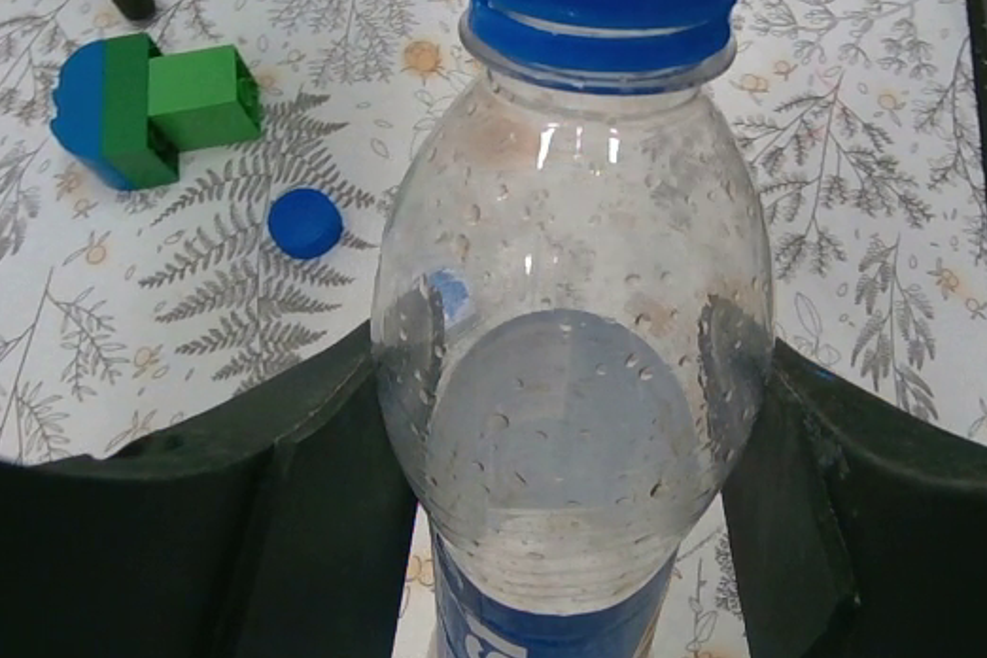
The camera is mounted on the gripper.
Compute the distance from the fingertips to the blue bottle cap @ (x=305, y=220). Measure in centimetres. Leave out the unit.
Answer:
21.1
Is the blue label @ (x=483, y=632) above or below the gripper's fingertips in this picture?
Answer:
below
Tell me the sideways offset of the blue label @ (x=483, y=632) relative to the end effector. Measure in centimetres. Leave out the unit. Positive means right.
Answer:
-1.5
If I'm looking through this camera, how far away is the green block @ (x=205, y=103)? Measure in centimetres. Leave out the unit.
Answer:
32.3
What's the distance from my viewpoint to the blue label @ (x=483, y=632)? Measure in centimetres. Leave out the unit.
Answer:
12.6
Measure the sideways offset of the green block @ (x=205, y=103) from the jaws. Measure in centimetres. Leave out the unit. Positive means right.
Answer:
-16.4
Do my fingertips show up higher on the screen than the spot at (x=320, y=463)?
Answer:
yes
